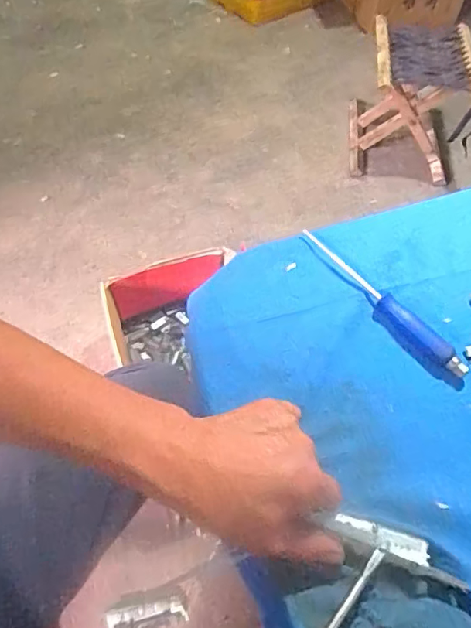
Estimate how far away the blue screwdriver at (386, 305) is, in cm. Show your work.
Opposite edges: (303, 235), (468, 373)
Real span parallel to the image plane ≈ 19.6 cm
Span in pixels = √((468 − 303)² + (373 − 235)²) = 215 px
Focal length ≈ 520 px
Distance = focal length × real span ÷ span in pixels = 520 × 19.6 ÷ 215 = 47.4 cm
